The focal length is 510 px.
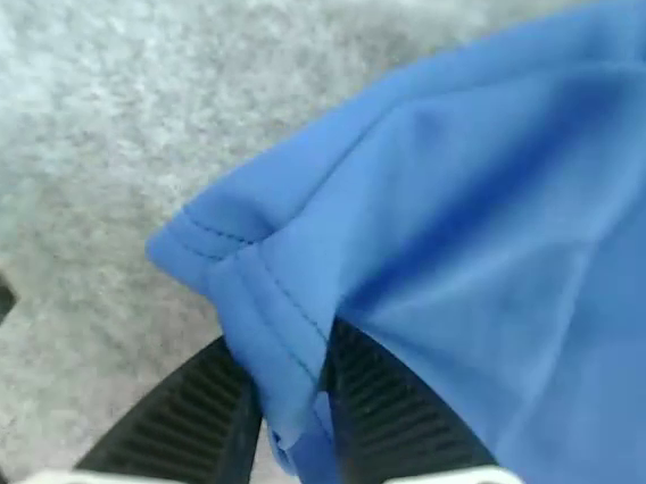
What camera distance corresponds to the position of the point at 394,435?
3.49 inches

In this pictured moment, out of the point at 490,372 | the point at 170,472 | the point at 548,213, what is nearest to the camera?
the point at 170,472

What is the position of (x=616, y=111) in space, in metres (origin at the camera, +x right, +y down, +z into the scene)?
(0.053, -0.024, 0.091)

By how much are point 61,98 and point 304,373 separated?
0.08 meters

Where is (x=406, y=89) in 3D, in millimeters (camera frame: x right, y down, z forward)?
(16, -29, 95)

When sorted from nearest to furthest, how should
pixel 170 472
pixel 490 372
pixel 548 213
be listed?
pixel 170 472, pixel 548 213, pixel 490 372

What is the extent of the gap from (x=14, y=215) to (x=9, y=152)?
0.058 feet

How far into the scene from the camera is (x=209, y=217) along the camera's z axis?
11.5cm

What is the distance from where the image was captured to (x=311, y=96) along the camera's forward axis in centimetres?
10.0

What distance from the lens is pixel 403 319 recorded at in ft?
0.41

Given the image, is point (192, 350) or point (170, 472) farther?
point (192, 350)

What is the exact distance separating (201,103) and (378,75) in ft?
0.12

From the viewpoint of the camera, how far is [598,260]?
0.364 ft

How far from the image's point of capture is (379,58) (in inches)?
3.72

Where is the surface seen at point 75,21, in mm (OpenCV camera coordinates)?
(-45, -41, 96)

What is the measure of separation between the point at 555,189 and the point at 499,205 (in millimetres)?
11

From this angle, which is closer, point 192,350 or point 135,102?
point 135,102

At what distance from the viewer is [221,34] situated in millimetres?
95

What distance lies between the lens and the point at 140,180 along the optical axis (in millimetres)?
116

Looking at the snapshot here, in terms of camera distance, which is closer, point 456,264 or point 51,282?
point 456,264

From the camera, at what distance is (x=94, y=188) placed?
4.67 inches

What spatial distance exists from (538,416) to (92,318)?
12.7 centimetres

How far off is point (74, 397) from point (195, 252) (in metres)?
0.09
